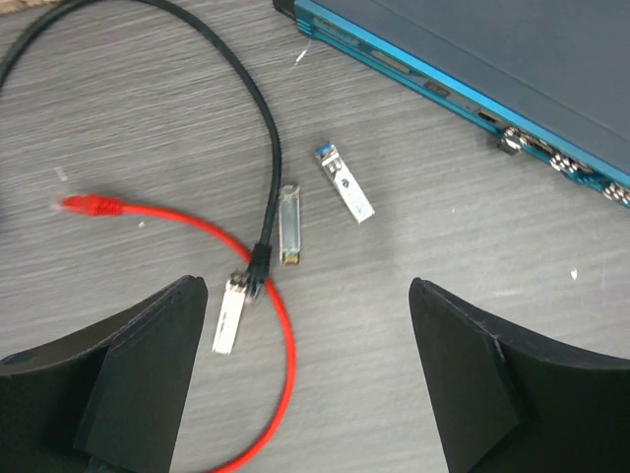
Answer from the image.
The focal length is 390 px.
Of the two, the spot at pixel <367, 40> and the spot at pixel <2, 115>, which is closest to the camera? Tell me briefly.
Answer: The spot at pixel <367, 40>, I think.
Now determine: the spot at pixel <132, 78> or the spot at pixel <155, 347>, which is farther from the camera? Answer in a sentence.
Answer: The spot at pixel <132, 78> is further.
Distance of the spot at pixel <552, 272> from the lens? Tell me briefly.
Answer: About 10.5 inches from the camera.
